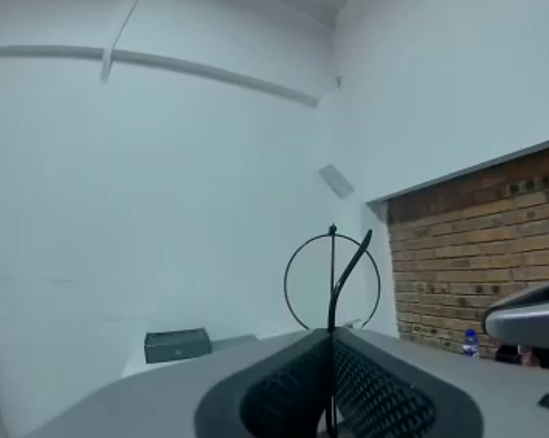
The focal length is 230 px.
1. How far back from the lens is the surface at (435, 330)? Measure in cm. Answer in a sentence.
The camera is 99.0 cm from the surface at (435, 330).
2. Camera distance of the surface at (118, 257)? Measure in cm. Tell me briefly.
Depth: 97.0 cm.
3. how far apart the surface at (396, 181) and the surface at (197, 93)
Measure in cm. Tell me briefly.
About 118.9 cm apart.
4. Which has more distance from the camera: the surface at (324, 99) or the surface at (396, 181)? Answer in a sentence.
The surface at (324, 99) is more distant.
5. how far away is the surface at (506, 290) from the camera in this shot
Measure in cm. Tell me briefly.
Roughly 66.4 cm.
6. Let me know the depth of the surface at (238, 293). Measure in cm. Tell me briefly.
About 113.3 cm from the camera.
